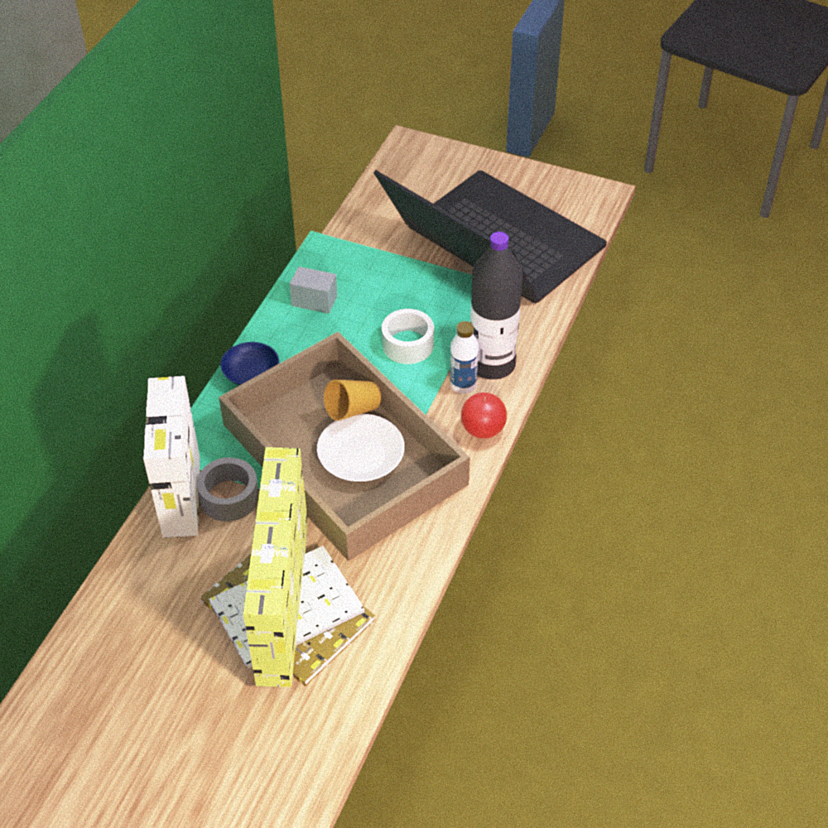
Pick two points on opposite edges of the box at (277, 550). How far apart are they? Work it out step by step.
True size ≈ 36.5 cm
Edge pixels: (263, 685), (288, 448)
Size in the image = √((288 − 263)² + (685 − 448)²) = 238 px
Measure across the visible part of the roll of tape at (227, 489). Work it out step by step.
True size ≈ 11.1 cm
Edge pixels: (222, 458), (233, 520)
Size in the image = √((233 − 222)² + (520 − 458)²) = 63 px
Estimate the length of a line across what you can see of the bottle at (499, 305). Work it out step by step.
True size ≈ 8.6 cm
Edge pixels: (471, 304), (519, 306)
Size in the image = √((519 − 471)² + (306 − 304)²) = 48 px
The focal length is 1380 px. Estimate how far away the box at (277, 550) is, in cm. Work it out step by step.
Distance = focal length × true size ÷ size in the image = 1380 × 36.5 ÷ 238 = 211.6 cm
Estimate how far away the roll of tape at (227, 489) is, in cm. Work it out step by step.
Distance = focal length × true size ÷ size in the image = 1380 × 11.1 ÷ 63 = 243.1 cm
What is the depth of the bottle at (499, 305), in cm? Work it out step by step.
Distance = focal length × true size ÷ size in the image = 1380 × 8.6 ÷ 48 = 247.2 cm
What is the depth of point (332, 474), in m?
2.411
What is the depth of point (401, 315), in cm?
260.8
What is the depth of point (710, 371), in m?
3.665
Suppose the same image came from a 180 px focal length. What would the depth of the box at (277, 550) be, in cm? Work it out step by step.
Distance = focal length × true size ÷ size in the image = 180 × 36.5 ÷ 238 = 27.6 cm
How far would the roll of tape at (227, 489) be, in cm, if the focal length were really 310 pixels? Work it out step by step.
Distance = focal length × true size ÷ size in the image = 310 × 11.1 ÷ 63 = 54.6 cm
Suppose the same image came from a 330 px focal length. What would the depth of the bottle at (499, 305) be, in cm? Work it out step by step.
Distance = focal length × true size ÷ size in the image = 330 × 8.6 ÷ 48 = 59.1 cm
